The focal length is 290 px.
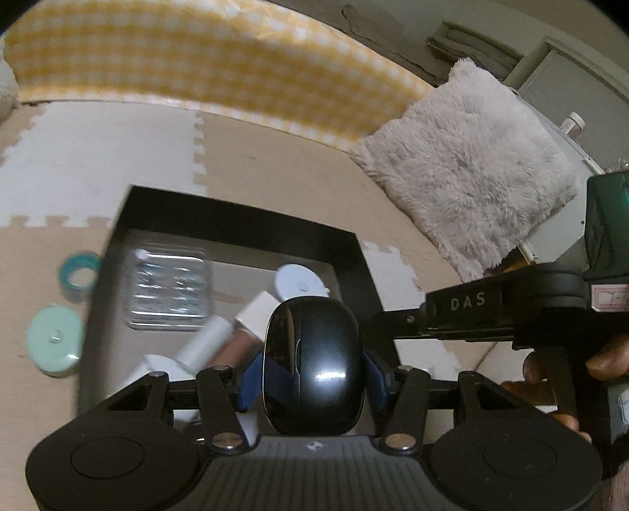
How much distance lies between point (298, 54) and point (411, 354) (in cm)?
46.2

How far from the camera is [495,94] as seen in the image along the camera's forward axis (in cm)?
38.8

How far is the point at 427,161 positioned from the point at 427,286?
9.05 inches

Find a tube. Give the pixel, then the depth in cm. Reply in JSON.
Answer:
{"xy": [205, 344], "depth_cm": 18.0}

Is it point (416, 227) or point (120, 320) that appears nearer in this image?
point (120, 320)

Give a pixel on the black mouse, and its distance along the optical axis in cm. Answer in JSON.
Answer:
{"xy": [313, 362], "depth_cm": 12.5}

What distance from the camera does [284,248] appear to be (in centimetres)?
26.3

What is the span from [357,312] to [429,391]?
15.3cm

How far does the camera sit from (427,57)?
1.452 m

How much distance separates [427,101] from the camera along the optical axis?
18.28 inches

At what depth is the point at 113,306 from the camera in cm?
17.5

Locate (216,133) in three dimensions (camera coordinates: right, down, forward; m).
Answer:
(-0.149, -0.236, 0.391)

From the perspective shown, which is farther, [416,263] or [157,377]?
[416,263]

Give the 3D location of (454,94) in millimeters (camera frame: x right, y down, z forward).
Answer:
(271, -368, 425)

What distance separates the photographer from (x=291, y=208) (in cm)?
36.2

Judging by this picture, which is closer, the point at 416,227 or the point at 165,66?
the point at 165,66

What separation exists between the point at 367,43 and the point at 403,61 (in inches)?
11.18

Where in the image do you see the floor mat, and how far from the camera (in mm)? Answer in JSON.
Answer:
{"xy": [98, 157], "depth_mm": 254}

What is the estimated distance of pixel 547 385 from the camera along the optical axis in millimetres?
117

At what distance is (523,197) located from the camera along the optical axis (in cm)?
40.3
